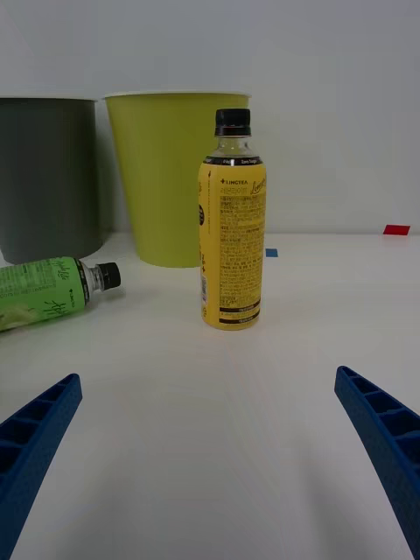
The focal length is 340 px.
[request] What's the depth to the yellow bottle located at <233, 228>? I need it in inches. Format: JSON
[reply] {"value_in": 12.1}
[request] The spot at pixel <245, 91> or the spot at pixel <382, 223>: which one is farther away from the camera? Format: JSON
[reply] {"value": "spot at pixel <382, 223>"}
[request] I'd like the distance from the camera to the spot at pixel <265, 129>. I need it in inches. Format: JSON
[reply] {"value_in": 22.5}
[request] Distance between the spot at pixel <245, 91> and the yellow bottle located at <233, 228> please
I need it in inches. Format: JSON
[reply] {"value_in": 13.9}
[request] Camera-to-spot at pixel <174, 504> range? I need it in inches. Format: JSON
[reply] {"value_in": 7.7}
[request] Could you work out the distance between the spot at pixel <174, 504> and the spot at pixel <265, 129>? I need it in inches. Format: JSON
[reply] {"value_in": 21.6}
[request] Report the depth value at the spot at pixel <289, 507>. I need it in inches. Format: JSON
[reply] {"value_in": 7.6}
